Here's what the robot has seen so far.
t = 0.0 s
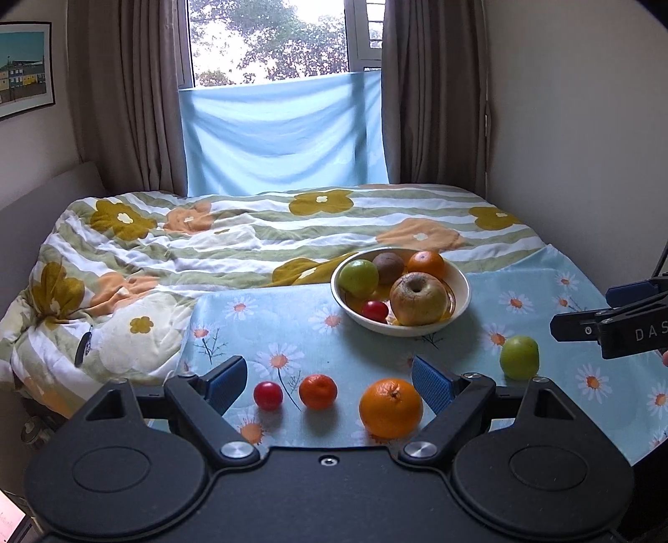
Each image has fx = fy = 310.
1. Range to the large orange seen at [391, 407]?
10.0in.
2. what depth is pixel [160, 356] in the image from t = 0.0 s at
24.6in.
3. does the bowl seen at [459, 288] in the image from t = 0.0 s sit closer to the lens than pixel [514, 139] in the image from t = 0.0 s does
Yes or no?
Yes.
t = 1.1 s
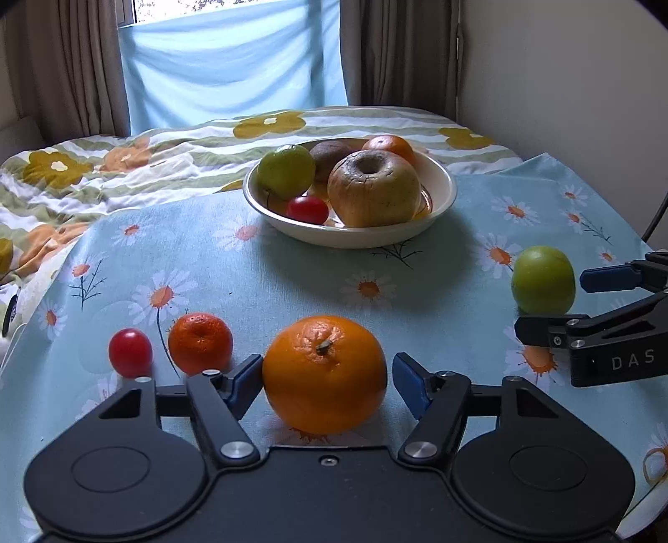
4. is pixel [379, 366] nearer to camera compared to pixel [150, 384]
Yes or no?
No.
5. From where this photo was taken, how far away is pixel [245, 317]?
8.0in.
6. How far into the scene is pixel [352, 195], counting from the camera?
8.2in.
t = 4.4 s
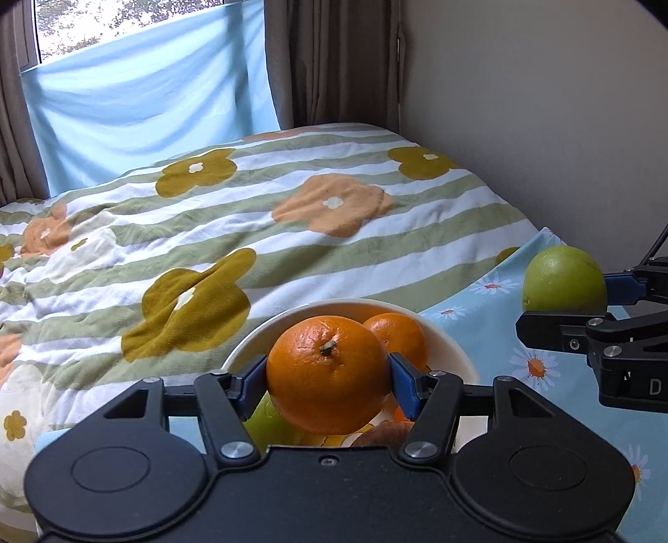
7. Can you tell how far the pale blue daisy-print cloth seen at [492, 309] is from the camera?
11.4in.
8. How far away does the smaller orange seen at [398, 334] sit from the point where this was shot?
8.4in.
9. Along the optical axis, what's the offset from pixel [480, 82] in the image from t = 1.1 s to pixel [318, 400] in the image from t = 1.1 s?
-34.6in.
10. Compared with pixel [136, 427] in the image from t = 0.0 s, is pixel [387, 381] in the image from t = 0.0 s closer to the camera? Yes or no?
No.
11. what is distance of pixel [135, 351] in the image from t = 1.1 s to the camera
6.4in.
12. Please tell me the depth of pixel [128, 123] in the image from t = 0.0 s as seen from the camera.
46.0in.
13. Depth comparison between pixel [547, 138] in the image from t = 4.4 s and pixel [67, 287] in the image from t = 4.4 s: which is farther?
Pixel [547, 138] in the image from t = 4.4 s.
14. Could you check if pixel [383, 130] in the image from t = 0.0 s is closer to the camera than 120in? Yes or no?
Yes.
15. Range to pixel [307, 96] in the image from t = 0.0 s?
54.5in.
